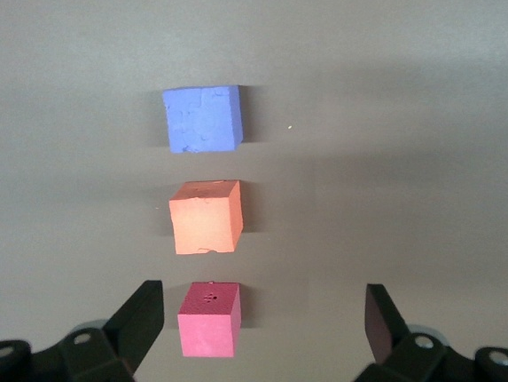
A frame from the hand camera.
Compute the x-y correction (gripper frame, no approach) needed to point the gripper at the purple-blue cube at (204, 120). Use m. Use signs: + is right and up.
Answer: (-0.066, 0.097)
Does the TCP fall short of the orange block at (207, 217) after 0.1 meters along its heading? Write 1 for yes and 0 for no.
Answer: 1
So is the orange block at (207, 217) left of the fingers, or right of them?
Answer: left
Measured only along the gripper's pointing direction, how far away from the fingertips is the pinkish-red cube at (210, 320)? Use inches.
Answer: 8.2
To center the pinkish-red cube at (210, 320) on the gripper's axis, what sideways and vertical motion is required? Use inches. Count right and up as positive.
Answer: (-2.9, -4.8)
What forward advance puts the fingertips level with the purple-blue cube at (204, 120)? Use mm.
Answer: 163
